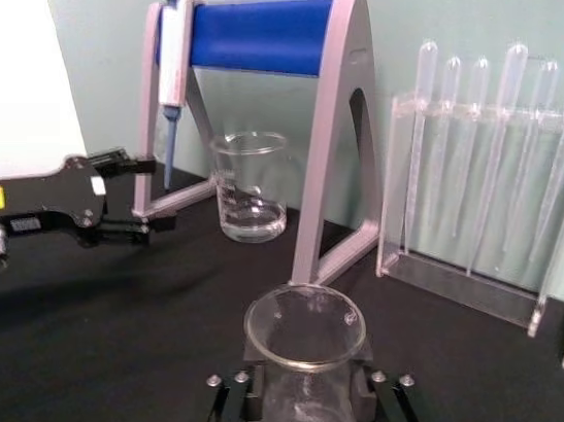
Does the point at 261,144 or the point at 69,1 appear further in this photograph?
the point at 69,1

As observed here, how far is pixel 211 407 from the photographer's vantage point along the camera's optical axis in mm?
126

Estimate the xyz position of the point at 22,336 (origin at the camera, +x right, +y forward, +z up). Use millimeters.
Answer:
(-231, 359, -112)

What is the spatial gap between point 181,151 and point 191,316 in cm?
41.9

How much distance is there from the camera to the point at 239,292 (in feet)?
1.340

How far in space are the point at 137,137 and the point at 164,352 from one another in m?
0.596

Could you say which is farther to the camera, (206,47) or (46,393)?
(206,47)

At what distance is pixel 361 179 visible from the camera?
1.510 ft

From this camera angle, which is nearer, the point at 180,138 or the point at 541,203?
the point at 541,203

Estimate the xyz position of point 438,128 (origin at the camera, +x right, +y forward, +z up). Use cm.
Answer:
(15.5, 40.0, 8.2)

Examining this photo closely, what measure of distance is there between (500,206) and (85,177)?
15.01 inches

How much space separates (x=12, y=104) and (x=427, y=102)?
0.894 m

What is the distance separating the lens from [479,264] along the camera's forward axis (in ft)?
1.399

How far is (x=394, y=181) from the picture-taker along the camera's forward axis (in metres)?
0.393

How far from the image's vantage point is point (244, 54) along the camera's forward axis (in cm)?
41.5

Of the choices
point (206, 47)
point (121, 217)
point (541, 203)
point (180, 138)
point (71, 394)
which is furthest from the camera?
point (180, 138)

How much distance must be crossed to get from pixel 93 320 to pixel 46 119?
743 millimetres

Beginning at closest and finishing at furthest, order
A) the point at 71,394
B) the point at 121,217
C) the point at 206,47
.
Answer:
the point at 71,394
the point at 206,47
the point at 121,217

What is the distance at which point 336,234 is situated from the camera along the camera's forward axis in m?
0.517

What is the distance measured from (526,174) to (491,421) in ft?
0.712

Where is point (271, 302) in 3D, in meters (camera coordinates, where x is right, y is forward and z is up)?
(-0.004, 0.160, -0.036)

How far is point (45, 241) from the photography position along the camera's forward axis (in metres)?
0.514

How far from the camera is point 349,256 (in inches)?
17.38
